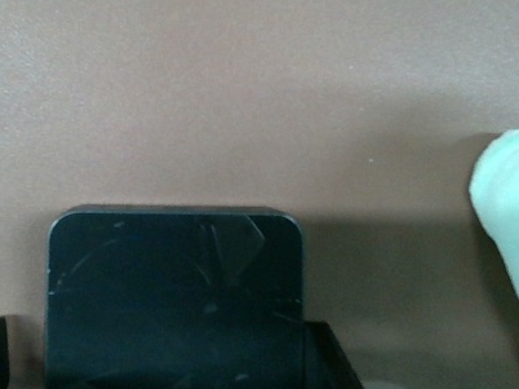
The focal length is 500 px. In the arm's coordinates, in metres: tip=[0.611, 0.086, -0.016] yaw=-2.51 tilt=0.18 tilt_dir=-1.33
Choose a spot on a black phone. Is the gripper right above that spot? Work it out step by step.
Black phone: at (174, 319)
Spot straight below the gripper: (158, 333)
Gap right in the image ≈ 0.004 m
Gap up in the image ≈ 0.014 m
Image right, in the arm's axes = (cos(yaw), sin(yaw)) = (cos(-2.51), sin(-2.51)) = (-0.807, -0.590)
Image up, in the arm's axes = (-sin(yaw), cos(yaw)) = (0.590, -0.807)
Move = gap right × image right + gap up × image up = 0.004 × (-0.807, -0.590) + 0.014 × (0.590, -0.807) = (0.005, -0.014) m
Goal = tip + move = (0.611, 0.086) + (0.005, -0.014) = (0.616, 0.072) m
Length of the move = √(0.005² + (-0.014)²) = 0.015 m
Lined up (within 0.02 m)? 0.015 < 0.02, so yes
